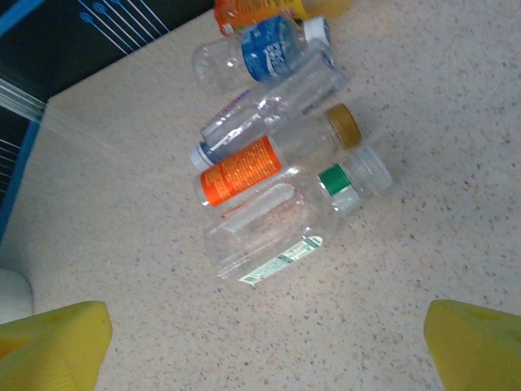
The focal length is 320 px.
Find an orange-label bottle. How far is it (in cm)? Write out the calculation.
Position in the image: (245, 174)
Opposite edges: (202, 191), (275, 152)
Size in pixels = √((275 − 202)² + (191 − 152)²) = 83 px
Physical size ≈ 7.6 cm
Distance from the camera = focal length × physical size ÷ size in pixels = 320 × 7.6 ÷ 83 = 29.3 cm
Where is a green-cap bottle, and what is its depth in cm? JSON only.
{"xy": [285, 224], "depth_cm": 26.2}
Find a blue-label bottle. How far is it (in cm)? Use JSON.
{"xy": [264, 53], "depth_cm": 33.7}
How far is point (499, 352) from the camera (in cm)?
6.6
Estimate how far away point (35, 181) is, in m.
0.62
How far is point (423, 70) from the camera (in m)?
0.30
